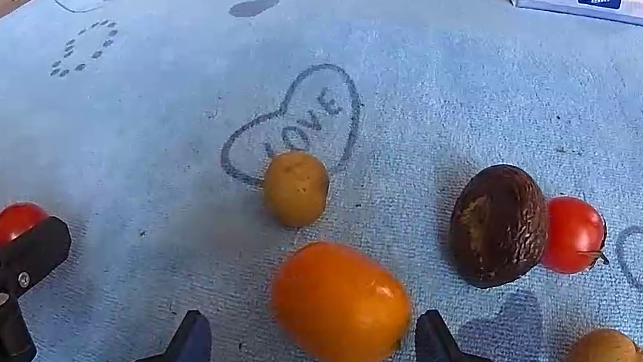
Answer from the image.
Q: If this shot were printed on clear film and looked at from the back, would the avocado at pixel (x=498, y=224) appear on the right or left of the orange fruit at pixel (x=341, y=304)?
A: Left
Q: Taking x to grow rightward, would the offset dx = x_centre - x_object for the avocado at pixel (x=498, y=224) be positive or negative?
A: Negative
